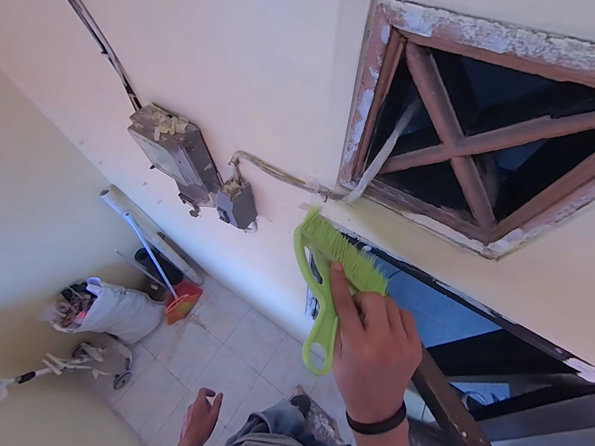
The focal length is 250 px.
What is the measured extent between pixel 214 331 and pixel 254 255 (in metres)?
0.824

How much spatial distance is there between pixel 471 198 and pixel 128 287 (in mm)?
2800

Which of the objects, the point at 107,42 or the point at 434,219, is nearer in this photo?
the point at 434,219

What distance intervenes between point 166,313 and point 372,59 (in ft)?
9.152

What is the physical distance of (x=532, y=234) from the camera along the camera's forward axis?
0.237 m

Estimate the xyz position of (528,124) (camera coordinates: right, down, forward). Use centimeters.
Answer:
(17.6, -7.5, 19.0)

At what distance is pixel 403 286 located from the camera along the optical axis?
2.448 meters

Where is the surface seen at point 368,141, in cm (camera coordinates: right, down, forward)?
(7.8, -9.1, 27.6)

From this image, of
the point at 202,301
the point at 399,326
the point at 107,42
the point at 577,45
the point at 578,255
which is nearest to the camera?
the point at 577,45

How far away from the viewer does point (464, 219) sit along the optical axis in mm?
286

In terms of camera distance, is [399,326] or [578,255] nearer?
[399,326]

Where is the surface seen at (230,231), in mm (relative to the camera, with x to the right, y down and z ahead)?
(-626, 82, 2322)

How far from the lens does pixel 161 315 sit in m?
2.469

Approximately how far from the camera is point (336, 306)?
26.8 centimetres

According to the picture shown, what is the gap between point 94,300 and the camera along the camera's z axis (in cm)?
190.8

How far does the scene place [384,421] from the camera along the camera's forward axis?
24.8 cm

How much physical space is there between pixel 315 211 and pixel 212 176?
292mm

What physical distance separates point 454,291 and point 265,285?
7.207ft

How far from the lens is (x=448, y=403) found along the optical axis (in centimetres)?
33.6

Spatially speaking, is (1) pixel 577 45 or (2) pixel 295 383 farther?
(2) pixel 295 383

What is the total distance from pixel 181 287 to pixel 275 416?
225.5 cm

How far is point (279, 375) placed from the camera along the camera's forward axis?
2.143 m

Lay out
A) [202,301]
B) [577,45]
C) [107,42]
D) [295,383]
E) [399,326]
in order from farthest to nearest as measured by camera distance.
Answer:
1. [202,301]
2. [295,383]
3. [107,42]
4. [399,326]
5. [577,45]
